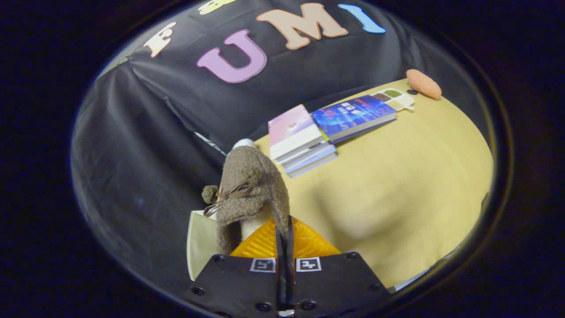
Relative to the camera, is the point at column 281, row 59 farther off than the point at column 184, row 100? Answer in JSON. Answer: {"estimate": false}
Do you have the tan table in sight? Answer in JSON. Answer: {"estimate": true}
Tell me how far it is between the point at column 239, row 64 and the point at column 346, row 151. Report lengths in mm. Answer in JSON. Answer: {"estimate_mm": 641}
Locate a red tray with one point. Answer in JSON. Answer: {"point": null}
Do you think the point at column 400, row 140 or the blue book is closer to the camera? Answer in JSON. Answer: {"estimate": "point at column 400, row 140"}
